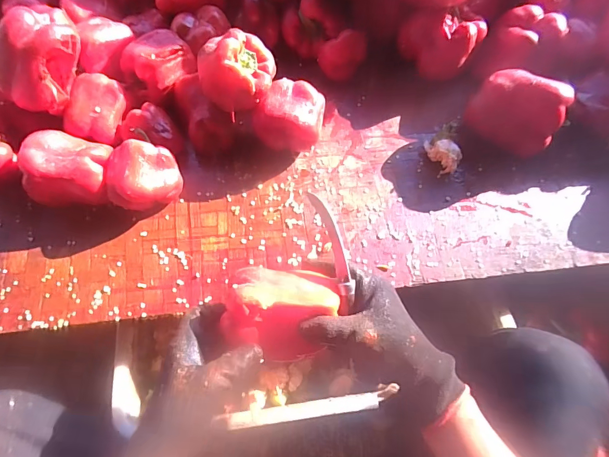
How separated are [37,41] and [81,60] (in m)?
0.07

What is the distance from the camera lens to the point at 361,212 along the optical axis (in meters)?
0.49

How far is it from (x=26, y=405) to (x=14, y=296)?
13.4cm

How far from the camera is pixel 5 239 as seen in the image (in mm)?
447

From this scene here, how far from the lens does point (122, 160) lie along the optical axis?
426 mm

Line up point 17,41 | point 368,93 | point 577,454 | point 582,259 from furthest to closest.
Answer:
point 368,93 > point 582,259 > point 17,41 > point 577,454

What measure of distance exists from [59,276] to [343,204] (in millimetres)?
360

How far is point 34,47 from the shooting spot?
402 millimetres

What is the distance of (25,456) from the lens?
0.33 m

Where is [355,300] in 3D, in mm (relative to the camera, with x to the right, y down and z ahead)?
(45, 64, 341)

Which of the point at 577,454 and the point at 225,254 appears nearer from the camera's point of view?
the point at 577,454

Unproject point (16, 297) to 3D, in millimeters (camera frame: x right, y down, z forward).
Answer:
(-340, 82, 422)

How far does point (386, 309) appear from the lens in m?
0.32

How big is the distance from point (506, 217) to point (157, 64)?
0.48 metres

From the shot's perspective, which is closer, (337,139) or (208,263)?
(208,263)

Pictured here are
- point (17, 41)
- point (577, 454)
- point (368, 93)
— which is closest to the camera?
point (577, 454)

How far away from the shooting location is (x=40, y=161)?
40.6 centimetres

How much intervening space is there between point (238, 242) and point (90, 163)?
0.20 metres

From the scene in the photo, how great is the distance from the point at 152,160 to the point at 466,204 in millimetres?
395

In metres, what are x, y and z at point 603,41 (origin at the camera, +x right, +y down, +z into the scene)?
(0.382, -0.240, 0.513)

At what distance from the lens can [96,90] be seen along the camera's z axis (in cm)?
45.0

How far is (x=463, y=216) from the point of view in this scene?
49.1 centimetres
